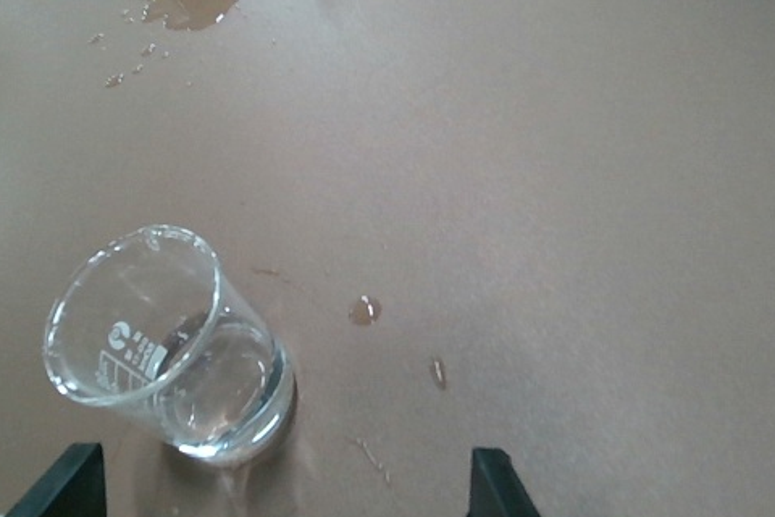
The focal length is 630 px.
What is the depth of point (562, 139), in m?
0.22
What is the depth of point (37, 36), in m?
0.40
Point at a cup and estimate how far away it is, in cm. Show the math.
Location: (154, 340)
Edge pixels: (69, 286), (294, 393)
Apparent size = sqrt((294 - 69)^2 + (393 - 286)^2) = 249 px
True size ≈ 7.3 cm
Distance from the camera = focal length * true size / apparent size = 630 * 7.3 / 249 = 18.5 cm
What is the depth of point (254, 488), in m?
0.18
